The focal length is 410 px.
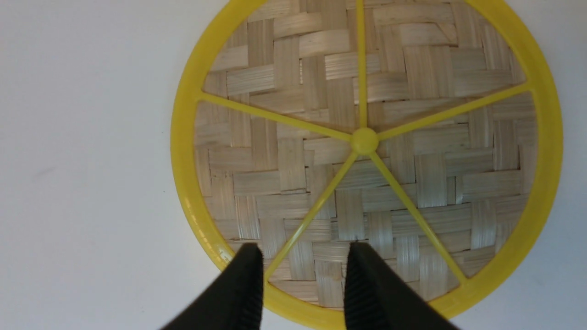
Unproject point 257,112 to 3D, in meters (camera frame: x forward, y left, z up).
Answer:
(0.229, 0.021, 0.032)

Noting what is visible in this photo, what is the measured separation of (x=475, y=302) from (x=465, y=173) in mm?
74

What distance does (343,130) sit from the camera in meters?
0.218

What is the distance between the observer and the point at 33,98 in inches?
10.26

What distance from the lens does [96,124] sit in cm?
25.9

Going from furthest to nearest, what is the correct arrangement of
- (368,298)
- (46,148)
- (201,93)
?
(46,148)
(201,93)
(368,298)

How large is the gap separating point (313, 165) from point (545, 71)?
135 mm

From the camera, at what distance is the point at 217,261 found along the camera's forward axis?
24.1 centimetres

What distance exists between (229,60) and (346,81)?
68mm

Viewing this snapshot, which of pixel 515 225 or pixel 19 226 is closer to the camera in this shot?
pixel 515 225

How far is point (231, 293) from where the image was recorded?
8.7 centimetres

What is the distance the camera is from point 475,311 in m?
0.245

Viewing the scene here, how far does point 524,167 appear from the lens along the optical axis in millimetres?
224

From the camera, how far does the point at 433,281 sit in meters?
0.229

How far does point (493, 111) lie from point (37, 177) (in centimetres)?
27.3

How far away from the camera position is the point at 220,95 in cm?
23.6

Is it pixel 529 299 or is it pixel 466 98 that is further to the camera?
pixel 529 299

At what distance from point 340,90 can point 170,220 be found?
0.131 metres

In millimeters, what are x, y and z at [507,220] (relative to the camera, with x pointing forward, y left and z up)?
(226, -115, -27)

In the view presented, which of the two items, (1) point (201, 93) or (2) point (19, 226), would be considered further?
(2) point (19, 226)

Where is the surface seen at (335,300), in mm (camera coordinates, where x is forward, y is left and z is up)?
(233, -22, -73)

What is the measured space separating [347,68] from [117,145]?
0.149m

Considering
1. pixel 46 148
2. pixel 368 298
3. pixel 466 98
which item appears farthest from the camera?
pixel 46 148
